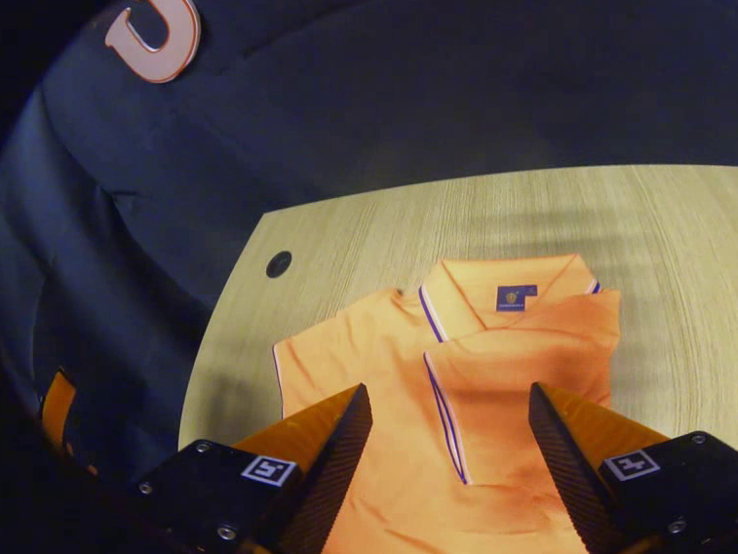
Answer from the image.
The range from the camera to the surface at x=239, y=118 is 39.4 cm.
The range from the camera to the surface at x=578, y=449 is 7.2 cm.
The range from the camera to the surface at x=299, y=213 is 57.9 cm.
